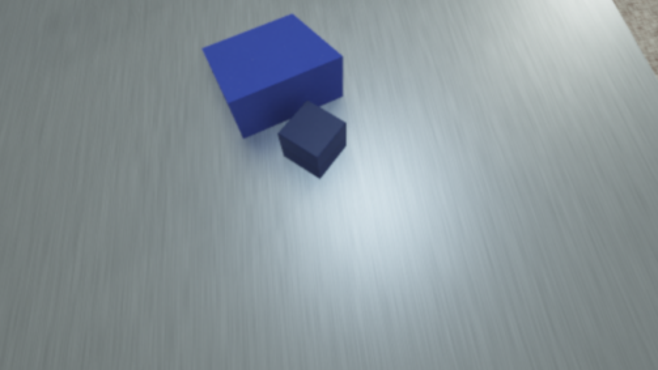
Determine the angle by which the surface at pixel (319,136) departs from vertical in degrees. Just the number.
90
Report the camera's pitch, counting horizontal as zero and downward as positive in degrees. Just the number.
66
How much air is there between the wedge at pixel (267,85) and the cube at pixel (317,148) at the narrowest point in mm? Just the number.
13
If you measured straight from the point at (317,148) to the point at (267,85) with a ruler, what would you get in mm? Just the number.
62
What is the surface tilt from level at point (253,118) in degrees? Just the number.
90
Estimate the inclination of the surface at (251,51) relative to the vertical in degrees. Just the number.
65
